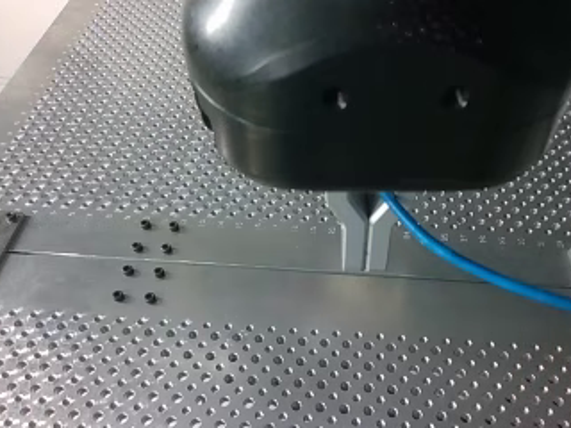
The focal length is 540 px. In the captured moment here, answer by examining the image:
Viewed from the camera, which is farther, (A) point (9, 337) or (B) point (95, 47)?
(B) point (95, 47)

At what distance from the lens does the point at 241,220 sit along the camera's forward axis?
0.588 metres

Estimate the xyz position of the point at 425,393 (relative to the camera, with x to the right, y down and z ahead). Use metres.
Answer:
(0.119, 0.152, 0.450)

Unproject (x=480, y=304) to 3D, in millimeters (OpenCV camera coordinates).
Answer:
(187, 86, 506)

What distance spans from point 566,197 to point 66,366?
54.0 cm

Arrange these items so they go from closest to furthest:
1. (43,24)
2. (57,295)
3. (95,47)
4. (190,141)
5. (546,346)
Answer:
(546,346) → (57,295) → (190,141) → (95,47) → (43,24)

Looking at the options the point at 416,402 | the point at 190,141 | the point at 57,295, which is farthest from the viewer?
the point at 190,141

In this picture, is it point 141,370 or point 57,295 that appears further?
point 57,295

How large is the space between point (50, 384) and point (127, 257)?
13.9cm

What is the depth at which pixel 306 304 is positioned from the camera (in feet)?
1.686

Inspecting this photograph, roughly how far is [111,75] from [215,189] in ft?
0.908

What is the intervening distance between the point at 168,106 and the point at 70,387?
1.276 feet

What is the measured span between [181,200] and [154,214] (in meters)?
0.033

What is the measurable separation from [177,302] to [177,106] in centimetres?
30.8

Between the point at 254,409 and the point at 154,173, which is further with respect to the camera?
the point at 154,173

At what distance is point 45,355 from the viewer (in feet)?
1.607

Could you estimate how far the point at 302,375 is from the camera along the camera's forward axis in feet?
1.525

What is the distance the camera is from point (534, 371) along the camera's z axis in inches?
18.02

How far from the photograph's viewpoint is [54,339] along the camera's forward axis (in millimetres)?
500

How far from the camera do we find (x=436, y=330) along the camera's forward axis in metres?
0.488

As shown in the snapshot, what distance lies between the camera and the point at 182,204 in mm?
608

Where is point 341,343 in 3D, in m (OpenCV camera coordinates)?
(0.051, 0.117, 0.484)

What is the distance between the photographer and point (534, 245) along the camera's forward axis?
0.551 m
